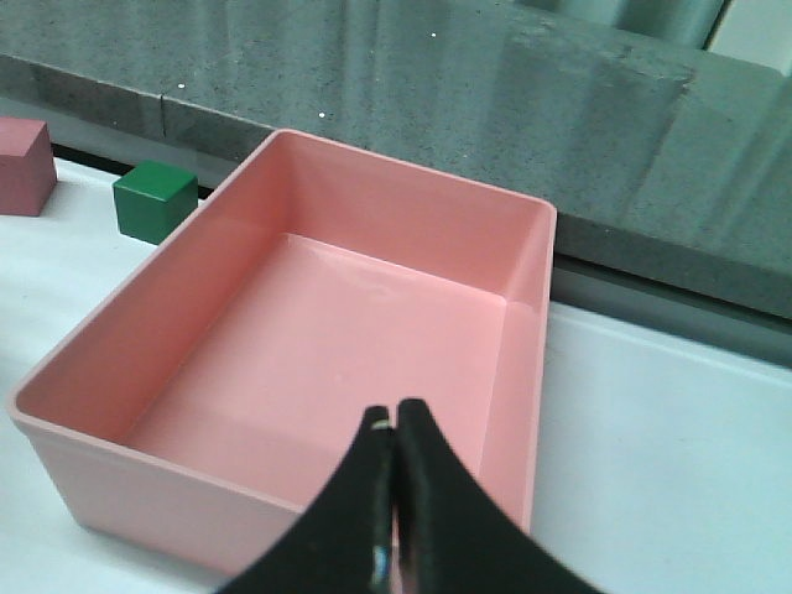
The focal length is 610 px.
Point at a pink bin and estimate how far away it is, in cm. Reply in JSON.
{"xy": [322, 327], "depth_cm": 47.6}
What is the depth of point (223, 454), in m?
0.377
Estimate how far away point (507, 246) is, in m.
0.518
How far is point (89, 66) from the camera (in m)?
0.546
